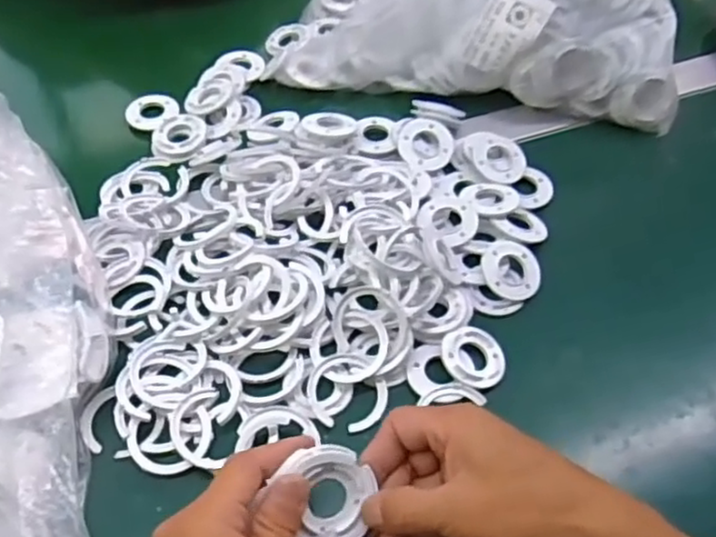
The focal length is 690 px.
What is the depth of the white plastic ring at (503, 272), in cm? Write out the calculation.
Endpoints: (510, 241), (510, 301)
Real size: about 4.2 cm
Size in pixels = 301 - 241 = 60 px
Distance = focal length * real size / size in pixels = 690 * 4.2 / 60 = 48.3 cm
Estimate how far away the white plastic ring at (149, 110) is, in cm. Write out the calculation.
Endpoints: (124, 113), (179, 113)
Real size: about 4.7 cm
Size in pixels = 179 - 124 = 55 px
Distance = focal length * real size / size in pixels = 690 * 4.7 / 55 = 59.0 cm
